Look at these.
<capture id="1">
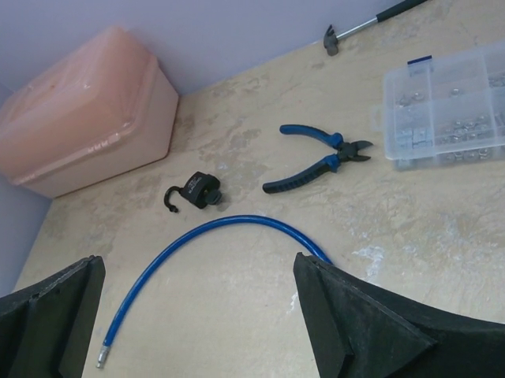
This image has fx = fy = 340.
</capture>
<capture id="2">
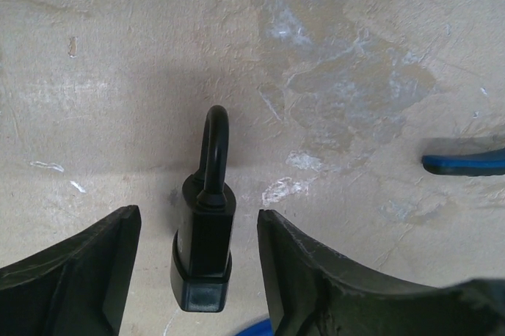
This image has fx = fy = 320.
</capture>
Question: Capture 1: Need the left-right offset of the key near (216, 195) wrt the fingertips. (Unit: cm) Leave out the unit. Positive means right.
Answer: 2.6

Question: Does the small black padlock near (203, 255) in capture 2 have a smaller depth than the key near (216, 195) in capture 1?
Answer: yep

